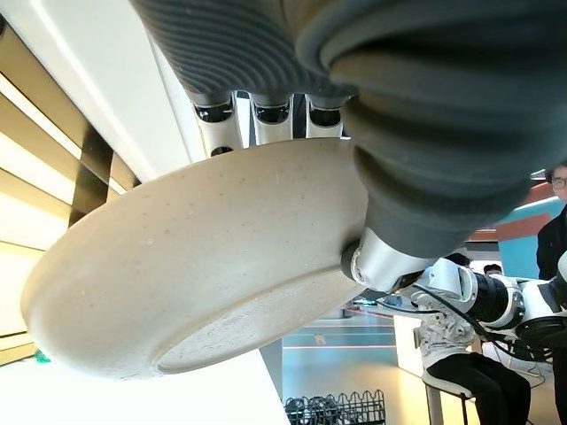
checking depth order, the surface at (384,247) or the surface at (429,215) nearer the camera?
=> surface at (429,215)
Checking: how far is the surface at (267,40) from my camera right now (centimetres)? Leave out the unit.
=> 6.9
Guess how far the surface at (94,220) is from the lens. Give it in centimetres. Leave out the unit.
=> 8.9
